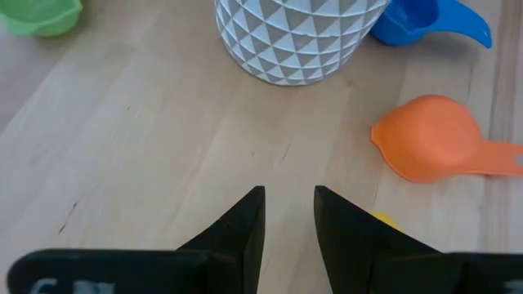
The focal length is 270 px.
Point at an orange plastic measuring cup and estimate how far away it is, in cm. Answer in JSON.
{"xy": [426, 135], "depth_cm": 19.7}
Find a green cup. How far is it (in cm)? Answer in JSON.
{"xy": [37, 17], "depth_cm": 19.9}
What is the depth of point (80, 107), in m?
0.203
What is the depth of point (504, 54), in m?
0.287
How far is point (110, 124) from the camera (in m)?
0.202
